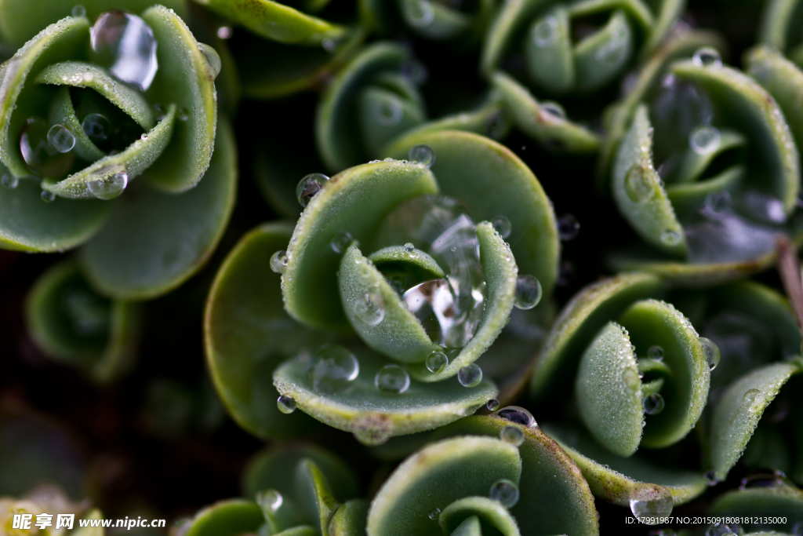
Length of the fleshy leaf at column 379, row 405? [inches]
Answer: 0.5
